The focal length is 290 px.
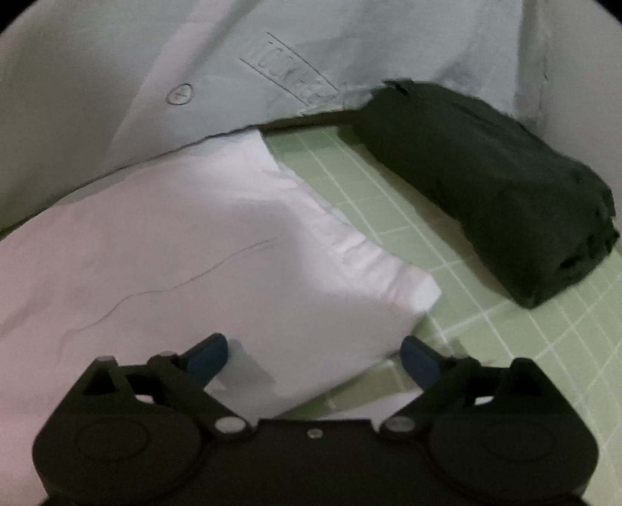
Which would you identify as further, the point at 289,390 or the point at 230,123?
the point at 230,123

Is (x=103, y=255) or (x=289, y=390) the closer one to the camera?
(x=289, y=390)

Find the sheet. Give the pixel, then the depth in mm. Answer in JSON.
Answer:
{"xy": [363, 292], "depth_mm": 164}

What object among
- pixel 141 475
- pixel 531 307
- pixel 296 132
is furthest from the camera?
pixel 296 132

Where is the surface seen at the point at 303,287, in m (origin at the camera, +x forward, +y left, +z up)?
(0.167, 0.007, -0.010)

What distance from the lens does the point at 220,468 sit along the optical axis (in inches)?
1.65

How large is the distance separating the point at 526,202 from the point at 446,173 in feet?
0.209

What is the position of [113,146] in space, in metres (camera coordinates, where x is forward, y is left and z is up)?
(0.240, 0.221, 0.135)

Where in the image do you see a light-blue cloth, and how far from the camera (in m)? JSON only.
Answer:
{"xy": [271, 70], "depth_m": 0.233}

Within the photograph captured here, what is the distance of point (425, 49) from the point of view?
0.784ft

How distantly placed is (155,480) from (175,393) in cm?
3.3

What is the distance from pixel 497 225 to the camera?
161mm

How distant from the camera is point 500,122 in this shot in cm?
22.8

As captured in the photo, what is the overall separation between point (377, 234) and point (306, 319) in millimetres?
93

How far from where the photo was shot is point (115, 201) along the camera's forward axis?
0.221 m

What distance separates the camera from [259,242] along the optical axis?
0.191 metres

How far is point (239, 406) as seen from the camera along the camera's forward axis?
0.393 ft

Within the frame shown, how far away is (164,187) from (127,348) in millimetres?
155

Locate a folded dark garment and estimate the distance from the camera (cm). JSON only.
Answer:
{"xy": [490, 182], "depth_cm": 16.4}

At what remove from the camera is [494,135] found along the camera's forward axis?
0.198 meters
